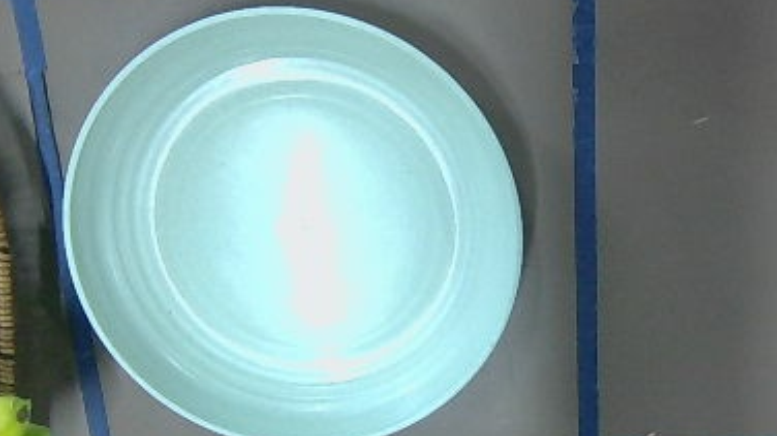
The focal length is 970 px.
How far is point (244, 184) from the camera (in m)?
0.424
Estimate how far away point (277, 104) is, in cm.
41.2
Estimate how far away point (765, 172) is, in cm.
43.1
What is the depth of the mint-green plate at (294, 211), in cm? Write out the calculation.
Actual size ≈ 19.4 cm
Edges: (65, 228), (519, 228)
Size in pixels = 519 - 65 = 454 px
Depth = focal length * actual size / size in pixels = 970 * 19.4 / 454 = 41.4 cm
